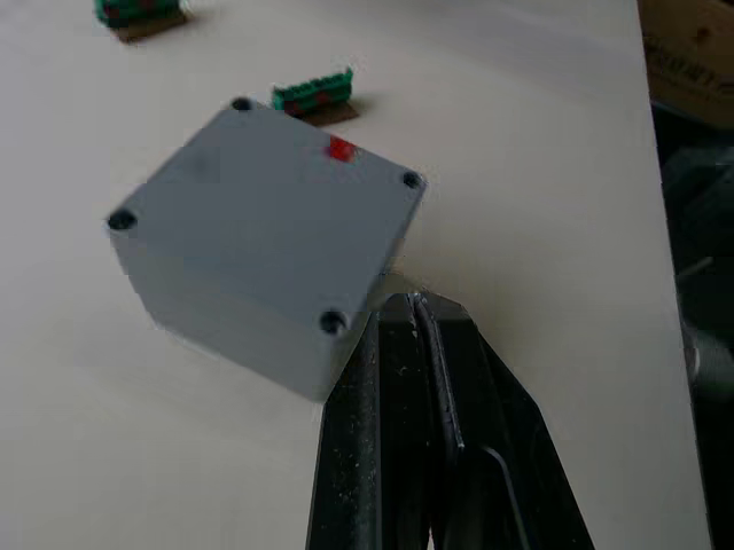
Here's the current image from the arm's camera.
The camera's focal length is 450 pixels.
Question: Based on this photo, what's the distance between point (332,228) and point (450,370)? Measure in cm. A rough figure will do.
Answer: 8 centimeters

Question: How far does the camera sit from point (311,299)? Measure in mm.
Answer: 121 millimeters

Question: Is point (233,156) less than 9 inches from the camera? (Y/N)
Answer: Y

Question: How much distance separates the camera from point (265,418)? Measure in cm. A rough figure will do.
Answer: 15 centimeters

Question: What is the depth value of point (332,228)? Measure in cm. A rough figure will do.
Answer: 14 centimeters

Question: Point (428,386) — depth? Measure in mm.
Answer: 67 millimeters

